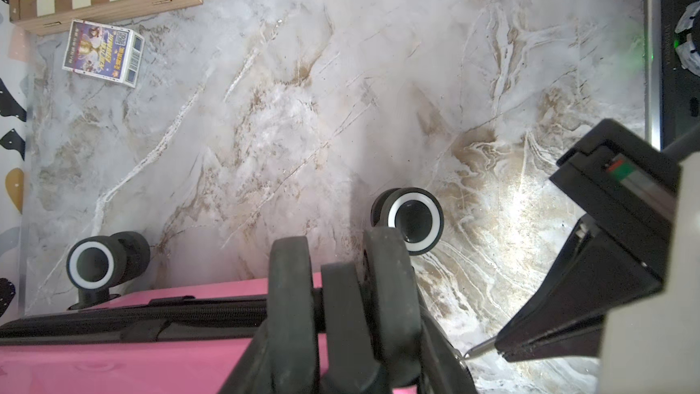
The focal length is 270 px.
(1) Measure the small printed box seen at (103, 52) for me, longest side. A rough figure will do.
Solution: about 3 inches
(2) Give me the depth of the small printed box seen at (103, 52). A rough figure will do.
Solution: about 13 inches
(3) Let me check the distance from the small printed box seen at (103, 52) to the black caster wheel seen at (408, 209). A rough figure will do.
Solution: about 15 inches
